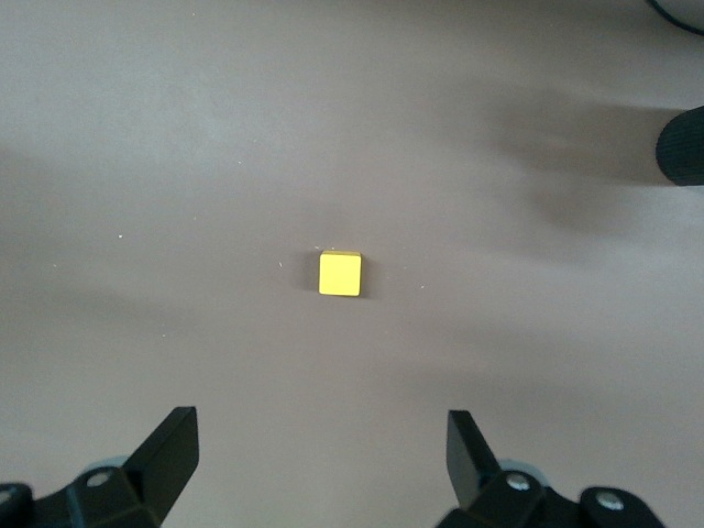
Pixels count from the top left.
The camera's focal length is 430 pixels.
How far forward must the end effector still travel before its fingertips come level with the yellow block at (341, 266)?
About 0.366 m, forward only.
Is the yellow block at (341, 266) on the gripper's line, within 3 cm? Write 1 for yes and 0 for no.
1
